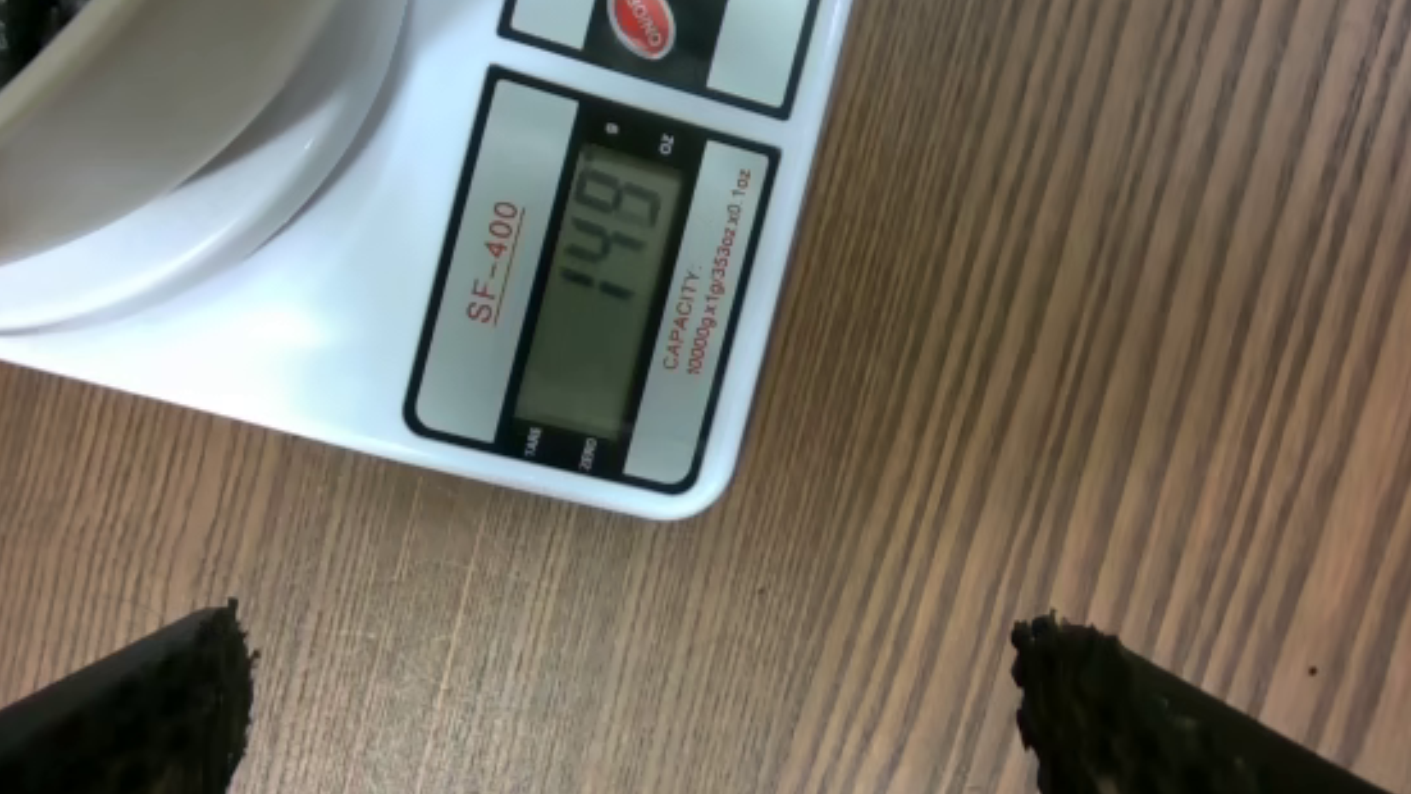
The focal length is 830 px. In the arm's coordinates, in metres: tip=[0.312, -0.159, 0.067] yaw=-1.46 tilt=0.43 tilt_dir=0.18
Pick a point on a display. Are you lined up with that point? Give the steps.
Display: pixel (620, 211)
Going straight down, the gripper lands at: (662, 518)
Error right in the image ≈ -0.007 m
Error up in the image ≈ 0.060 m
Image right, in the arm's axes = (cos(yaw), sin(yaw)) = (cos(-1.46), sin(-1.46)) = (0.111, -0.994)
Image up, in the arm's axes = (-sin(yaw), cos(yaw)) = (0.994, 0.111)
Move = error right · image right + error up · image up = -0.007 · (0.111, -0.994) + 0.060 · (0.994, 0.111) = (0.059, 0.014) m
New position = tip + move = (0.312, -0.159) + (0.059, 0.014) = (0.371, -0.145) m
Length of the move = √(0.059² + 0.014²) = 0.061 m
Lined up (within 0.02 m)? 0.061 ≥ 0.02, so no
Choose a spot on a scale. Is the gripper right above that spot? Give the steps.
Scale: pixel (451, 285)
Going straight down, the gripper lands at: (662, 518)
Error right in the image ≈ -0.038 m
Error up in the image ≈ 0.046 m
Image right, in the arm's axes = (cos(yaw), sin(yaw)) = (cos(-1.46), sin(-1.46)) = (0.111, -0.994)
Image up, in the arm's axes = (-sin(yaw), cos(yaw)) = (0.994, 0.111)
Move = error right · image right + error up · image up = -0.038 · (0.111, -0.994) + 0.046 · (0.994, 0.111) = (0.042, 0.043) m
New position = tip + move = (0.312, -0.159) + (0.042, 0.043) = (0.354, -0.116) m
Length of the move = √(0.042² + 0.043²) = 0.060 m
Lined up (within 0.02 m)? 0.060 ≥ 0.02, so no
